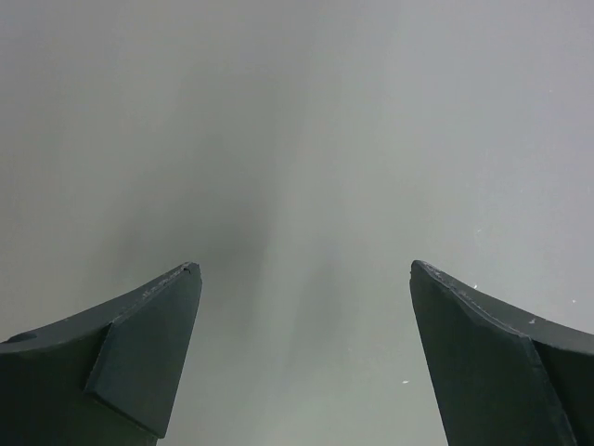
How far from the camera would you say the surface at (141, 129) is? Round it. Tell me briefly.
About 24 centimetres.
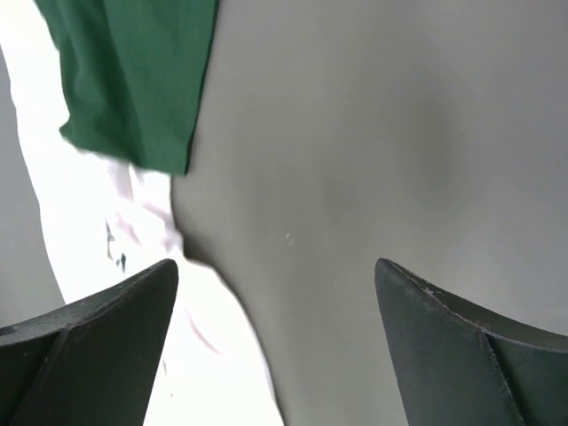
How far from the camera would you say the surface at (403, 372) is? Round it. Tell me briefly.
About 11 centimetres.
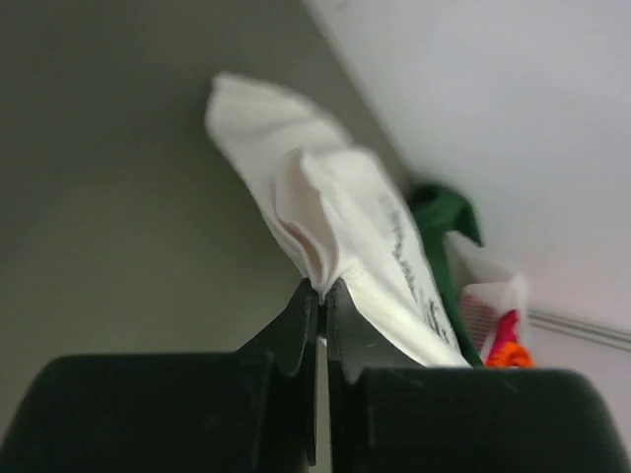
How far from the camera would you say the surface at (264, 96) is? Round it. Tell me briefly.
About 38 centimetres.
